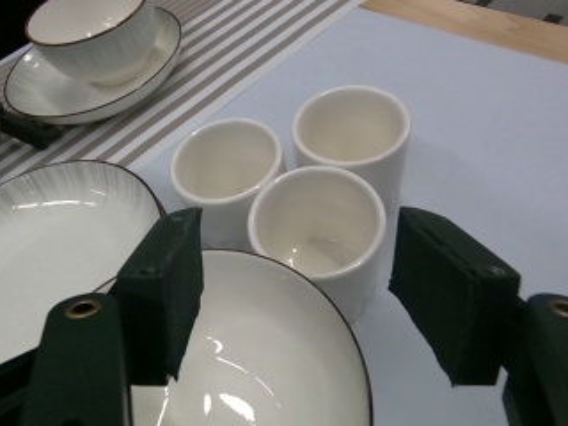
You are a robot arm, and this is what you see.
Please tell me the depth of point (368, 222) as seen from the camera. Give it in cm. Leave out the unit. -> 18.5
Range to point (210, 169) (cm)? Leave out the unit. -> 24.2
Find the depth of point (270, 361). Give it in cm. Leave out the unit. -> 16.4
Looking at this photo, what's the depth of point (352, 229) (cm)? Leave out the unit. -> 20.9
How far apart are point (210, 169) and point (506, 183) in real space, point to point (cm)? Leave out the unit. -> 19.1
